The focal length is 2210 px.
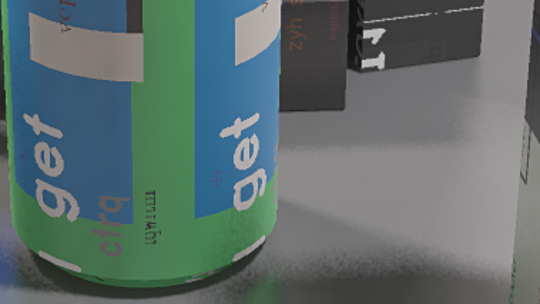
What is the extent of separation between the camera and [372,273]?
0.57 meters

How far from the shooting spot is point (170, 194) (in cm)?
54.0

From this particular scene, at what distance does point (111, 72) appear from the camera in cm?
52.3

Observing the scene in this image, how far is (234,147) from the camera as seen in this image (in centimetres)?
54.3
